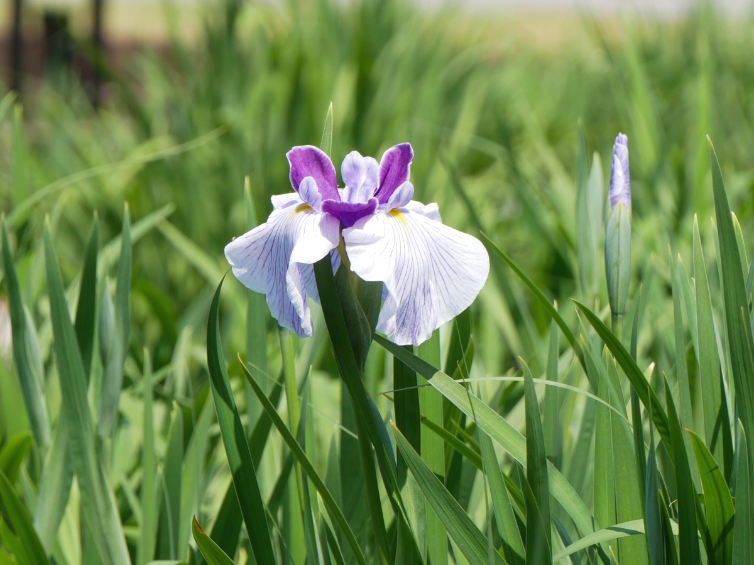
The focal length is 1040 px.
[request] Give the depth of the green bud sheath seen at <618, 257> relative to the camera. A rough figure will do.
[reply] approx. 62 cm
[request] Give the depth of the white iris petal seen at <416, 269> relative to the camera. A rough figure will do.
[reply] approx. 53 cm
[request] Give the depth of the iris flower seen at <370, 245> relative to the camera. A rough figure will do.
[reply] approx. 52 cm
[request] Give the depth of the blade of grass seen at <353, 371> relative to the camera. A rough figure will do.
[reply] approx. 51 cm
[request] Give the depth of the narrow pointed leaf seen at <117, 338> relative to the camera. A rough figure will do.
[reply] approx. 73 cm
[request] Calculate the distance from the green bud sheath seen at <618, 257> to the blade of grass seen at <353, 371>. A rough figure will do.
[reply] approx. 20 cm
